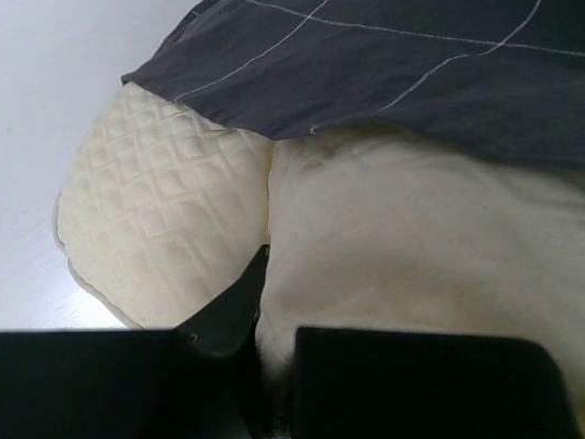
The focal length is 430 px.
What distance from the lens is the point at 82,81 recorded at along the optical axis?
313 millimetres

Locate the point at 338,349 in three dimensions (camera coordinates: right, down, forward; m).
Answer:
(0.003, 0.010, 0.032)

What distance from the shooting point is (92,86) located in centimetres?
31.4

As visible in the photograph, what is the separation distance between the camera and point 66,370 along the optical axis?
0.105 ft

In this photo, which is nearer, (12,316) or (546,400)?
(546,400)

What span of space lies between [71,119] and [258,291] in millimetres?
278

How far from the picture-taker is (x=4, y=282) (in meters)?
0.320

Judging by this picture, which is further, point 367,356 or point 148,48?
point 148,48

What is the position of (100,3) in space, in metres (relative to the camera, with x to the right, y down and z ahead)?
(-0.139, -0.156, 0.309)

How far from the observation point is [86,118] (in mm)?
316

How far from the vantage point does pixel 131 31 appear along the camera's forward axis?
1.025ft

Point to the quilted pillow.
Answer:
(155,200)

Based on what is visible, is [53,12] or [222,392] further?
[53,12]

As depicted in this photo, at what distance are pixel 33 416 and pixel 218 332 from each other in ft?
0.152

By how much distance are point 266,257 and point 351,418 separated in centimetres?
9.9

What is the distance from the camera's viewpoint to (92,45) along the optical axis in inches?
12.24

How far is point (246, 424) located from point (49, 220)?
0.310 meters

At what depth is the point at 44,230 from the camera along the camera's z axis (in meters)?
0.320
